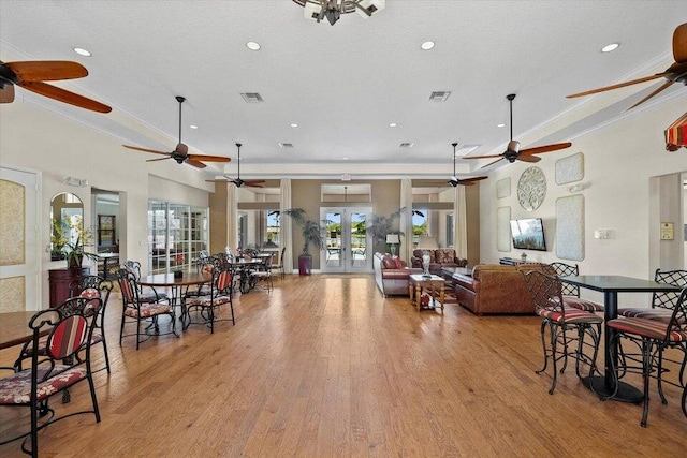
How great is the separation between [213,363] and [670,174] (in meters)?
6.90

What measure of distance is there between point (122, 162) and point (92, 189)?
0.82 m

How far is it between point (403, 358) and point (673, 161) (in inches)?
194

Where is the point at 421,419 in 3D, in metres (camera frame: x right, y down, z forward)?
(0.60, 1.48, 2.47)

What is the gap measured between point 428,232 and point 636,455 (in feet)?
33.0

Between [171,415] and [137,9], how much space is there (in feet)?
12.5

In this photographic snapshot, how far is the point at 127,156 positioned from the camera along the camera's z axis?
712 centimetres

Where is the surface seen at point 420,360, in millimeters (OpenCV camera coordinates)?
(864, 1487, 3576)

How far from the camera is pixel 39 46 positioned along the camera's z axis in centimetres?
386

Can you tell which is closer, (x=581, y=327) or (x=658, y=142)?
(x=581, y=327)

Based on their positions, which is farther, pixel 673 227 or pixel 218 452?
pixel 673 227

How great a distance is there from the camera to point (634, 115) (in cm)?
524

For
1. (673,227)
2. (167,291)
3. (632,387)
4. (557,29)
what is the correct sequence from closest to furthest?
(632,387), (557,29), (673,227), (167,291)

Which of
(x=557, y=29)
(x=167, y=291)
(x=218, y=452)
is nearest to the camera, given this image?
(x=218, y=452)

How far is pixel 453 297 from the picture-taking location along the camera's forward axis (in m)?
6.60

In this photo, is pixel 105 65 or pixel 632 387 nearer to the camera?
pixel 632 387

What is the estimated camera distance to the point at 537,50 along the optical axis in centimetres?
396

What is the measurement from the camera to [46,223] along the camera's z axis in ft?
17.3

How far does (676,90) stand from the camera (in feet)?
14.6

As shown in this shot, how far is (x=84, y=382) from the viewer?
3.12 metres

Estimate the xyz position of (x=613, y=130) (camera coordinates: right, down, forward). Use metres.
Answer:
(4.81, -1.76, 5.66)

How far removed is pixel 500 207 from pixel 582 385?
7427 millimetres

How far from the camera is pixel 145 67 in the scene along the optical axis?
4.32 metres
